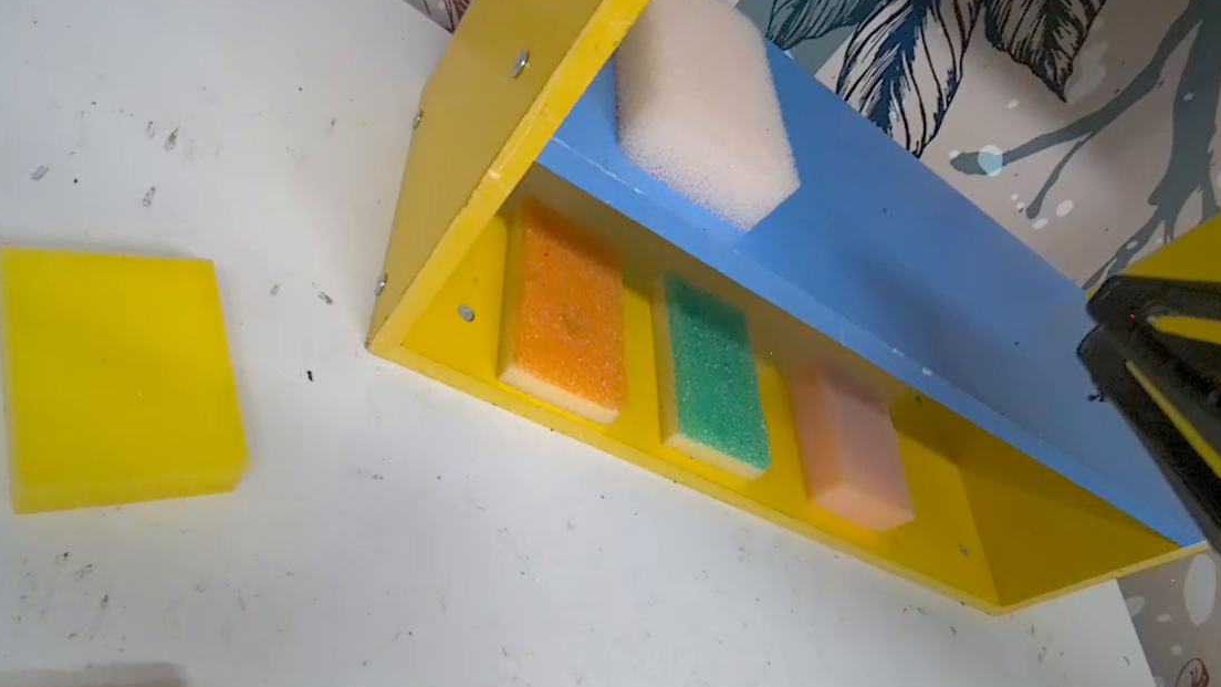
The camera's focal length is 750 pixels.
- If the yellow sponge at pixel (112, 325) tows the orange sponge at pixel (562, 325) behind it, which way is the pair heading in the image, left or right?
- left
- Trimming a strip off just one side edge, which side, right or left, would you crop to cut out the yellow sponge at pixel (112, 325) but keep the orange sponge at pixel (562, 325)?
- left
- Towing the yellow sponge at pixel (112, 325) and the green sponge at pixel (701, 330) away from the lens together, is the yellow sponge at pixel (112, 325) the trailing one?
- yes
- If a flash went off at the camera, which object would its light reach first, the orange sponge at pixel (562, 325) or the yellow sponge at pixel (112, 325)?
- the yellow sponge
